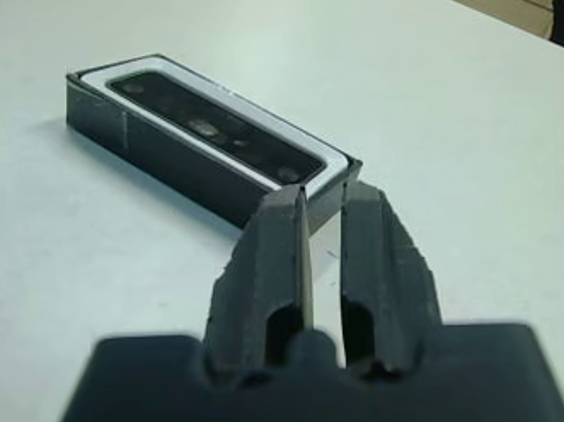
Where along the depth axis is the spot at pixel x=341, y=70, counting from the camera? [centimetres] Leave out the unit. 34.0
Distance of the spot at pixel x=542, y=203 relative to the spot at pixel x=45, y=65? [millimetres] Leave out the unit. 253
